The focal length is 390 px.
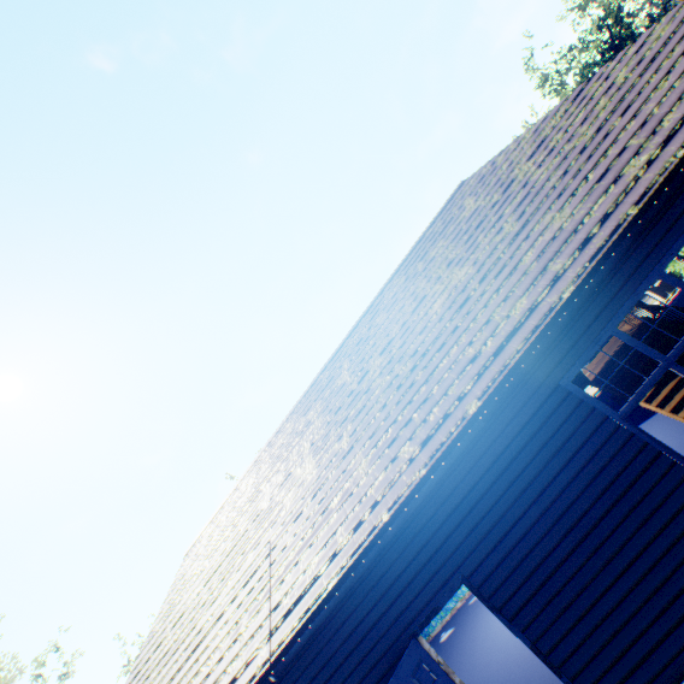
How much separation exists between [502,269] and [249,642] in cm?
806

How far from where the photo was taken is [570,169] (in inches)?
281

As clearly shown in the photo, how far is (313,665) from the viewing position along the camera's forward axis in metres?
6.16

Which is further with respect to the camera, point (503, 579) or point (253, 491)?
point (253, 491)

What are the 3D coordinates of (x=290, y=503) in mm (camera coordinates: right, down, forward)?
(-1166, 3630, 8730)

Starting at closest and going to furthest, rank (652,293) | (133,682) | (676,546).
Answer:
(676,546) < (133,682) < (652,293)

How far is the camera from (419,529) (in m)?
5.89

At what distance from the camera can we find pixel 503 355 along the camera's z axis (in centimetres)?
575

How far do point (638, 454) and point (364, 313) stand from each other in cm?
795

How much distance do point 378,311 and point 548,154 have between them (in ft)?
17.6

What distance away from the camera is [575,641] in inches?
200

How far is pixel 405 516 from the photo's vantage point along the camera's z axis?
219 inches

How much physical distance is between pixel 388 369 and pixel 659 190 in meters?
5.28

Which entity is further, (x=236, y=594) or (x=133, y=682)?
(x=133, y=682)

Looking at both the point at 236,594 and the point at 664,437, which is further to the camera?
the point at 664,437

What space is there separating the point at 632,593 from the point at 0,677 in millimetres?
45541

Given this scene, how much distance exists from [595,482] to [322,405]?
6.62m

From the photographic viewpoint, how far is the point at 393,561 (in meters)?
5.96

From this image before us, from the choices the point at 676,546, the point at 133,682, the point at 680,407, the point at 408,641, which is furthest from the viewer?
the point at 133,682

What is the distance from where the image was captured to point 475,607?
1284 cm

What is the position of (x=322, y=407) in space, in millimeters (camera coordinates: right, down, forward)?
(-557, 1770, 10511)

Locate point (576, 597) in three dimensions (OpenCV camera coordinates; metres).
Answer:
(2.96, 3.24, 5.12)

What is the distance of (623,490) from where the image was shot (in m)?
5.11
